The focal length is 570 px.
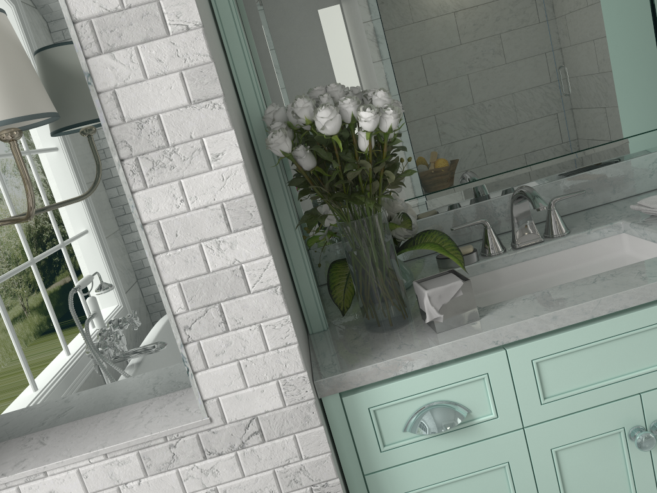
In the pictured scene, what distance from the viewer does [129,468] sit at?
4.05 feet

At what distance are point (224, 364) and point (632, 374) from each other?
97 cm

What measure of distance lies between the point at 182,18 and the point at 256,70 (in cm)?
81

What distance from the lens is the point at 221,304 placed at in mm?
1191

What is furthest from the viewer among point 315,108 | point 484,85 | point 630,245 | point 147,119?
point 484,85

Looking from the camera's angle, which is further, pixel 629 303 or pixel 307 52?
pixel 307 52

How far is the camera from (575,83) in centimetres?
197

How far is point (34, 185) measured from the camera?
1.29 m

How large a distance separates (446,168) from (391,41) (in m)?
0.47

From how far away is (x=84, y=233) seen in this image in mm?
1320

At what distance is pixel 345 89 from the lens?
4.72 ft

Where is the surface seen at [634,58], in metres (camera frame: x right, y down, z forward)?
(1.06, -0.57, 1.97)

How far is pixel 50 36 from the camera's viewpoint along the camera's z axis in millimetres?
1240

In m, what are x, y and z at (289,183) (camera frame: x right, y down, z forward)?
(-0.10, -0.10, 1.40)

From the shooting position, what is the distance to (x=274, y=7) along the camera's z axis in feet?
6.06

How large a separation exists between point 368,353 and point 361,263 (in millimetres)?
221

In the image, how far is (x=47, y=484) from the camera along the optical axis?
122 centimetres

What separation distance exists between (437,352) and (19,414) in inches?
40.1

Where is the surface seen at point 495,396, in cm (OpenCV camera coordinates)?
(40, 41, 136)

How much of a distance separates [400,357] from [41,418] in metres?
0.89

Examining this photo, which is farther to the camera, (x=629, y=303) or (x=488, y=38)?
(x=488, y=38)

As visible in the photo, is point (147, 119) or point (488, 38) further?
point (488, 38)

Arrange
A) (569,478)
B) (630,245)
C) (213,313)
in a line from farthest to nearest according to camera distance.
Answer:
(630,245) > (569,478) > (213,313)
